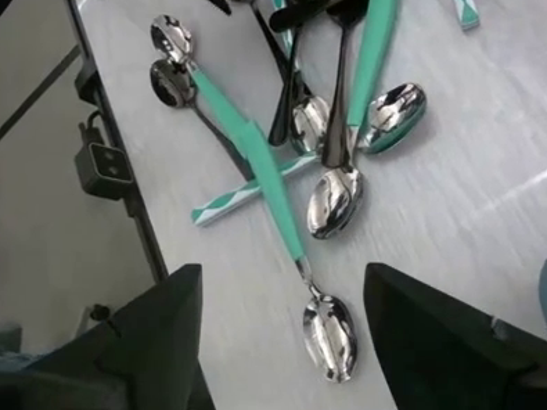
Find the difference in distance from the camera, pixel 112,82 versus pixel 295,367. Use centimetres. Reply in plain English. My estimate is 16.3 centimetres.
